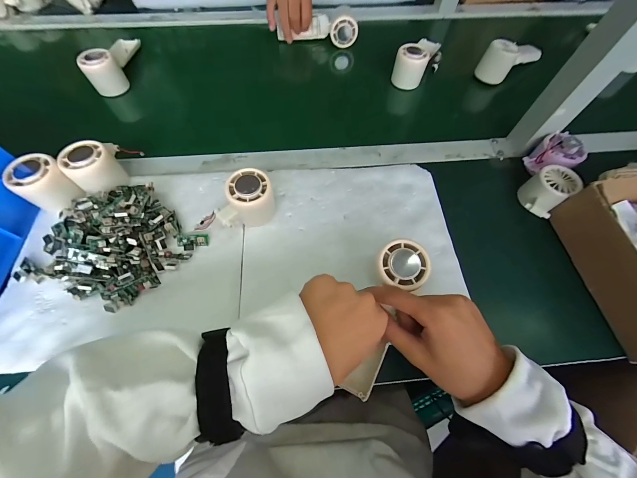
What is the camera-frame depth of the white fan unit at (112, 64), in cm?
49.7
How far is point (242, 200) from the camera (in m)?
0.316
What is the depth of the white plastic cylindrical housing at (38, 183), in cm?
34.0
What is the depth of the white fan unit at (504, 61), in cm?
51.8
